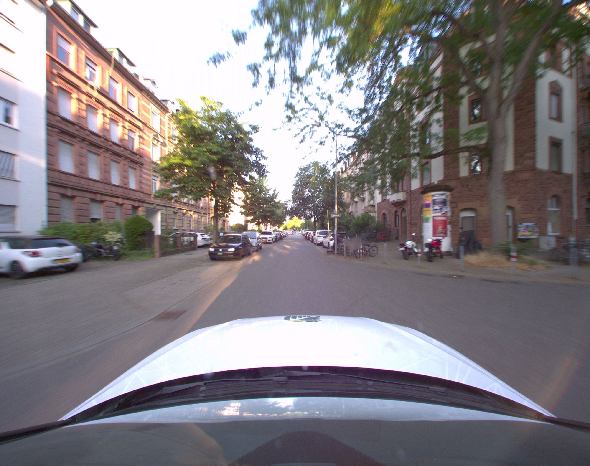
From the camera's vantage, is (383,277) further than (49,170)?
No

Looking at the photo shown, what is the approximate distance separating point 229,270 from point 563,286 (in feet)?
35.2

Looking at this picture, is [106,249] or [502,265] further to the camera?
[106,249]

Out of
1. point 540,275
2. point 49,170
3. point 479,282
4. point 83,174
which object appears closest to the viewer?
point 479,282

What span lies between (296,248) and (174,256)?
30.3 ft

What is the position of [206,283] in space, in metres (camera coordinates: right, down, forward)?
(-2.95, 1.64, 7.06)

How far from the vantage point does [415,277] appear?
745 centimetres

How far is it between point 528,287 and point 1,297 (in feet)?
44.9

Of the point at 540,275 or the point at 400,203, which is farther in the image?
the point at 400,203

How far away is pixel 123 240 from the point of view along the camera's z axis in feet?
44.5

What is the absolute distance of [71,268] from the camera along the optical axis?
352 inches

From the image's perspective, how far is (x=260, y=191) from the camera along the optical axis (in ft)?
101

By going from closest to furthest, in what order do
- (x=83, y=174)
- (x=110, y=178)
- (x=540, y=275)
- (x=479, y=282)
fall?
(x=479, y=282) < (x=540, y=275) < (x=83, y=174) < (x=110, y=178)

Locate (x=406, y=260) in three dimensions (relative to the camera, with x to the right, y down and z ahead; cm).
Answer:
(560, 145, 1146)

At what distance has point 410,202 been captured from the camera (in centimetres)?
2263

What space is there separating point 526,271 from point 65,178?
2535 cm

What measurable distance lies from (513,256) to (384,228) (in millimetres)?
17634

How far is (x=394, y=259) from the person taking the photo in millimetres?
11632

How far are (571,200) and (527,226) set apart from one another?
5924 millimetres

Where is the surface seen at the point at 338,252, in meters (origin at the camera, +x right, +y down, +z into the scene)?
(2.68, 1.39, 15.20)

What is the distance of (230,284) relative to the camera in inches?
269

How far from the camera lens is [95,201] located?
16.8 metres

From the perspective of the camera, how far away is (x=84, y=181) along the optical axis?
52.0 feet
